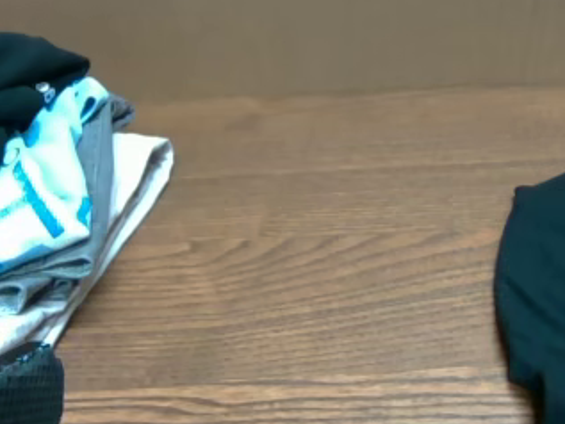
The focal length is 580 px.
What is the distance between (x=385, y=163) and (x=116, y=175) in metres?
0.213

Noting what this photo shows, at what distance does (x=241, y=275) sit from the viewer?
37.8cm

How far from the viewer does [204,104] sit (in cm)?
60.9

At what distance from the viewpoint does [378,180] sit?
0.458 m

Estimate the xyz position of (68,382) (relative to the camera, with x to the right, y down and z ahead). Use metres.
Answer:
(-0.110, 0.088, 0.320)

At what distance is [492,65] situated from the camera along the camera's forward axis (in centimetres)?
57.9

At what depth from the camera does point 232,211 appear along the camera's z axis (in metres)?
0.440

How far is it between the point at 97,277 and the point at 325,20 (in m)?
0.329

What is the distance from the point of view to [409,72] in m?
0.588

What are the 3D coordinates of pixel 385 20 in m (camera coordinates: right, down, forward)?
(0.103, -0.190, 0.556)

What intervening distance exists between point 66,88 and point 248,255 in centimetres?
17.7

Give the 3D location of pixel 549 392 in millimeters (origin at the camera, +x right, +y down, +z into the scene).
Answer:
(126, 85, 266)

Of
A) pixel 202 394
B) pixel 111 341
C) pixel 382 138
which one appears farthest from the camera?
pixel 382 138

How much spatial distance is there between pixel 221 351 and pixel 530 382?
0.162 metres

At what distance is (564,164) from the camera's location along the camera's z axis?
454 mm

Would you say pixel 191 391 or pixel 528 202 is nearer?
pixel 191 391

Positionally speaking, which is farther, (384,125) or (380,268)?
(384,125)

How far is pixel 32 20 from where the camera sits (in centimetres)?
57.8

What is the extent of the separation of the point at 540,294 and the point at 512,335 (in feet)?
0.131

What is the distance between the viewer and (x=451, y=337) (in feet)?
1.041

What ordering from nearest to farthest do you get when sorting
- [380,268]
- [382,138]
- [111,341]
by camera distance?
[111,341], [380,268], [382,138]

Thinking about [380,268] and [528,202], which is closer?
[380,268]

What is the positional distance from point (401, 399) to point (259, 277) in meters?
0.125
